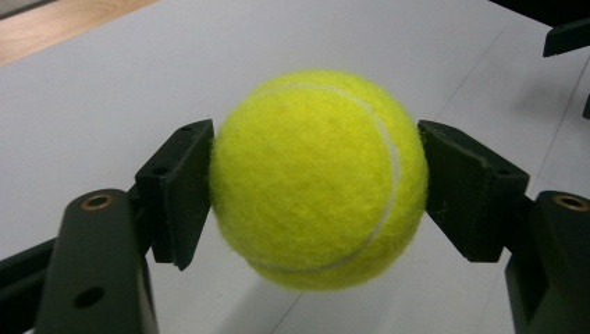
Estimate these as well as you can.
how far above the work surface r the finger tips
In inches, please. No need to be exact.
The fingertips are 4 inches off the work surface.
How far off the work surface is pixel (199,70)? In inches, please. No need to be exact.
Relative to the work surface, the height of pixel (199,70) is 0 inches.
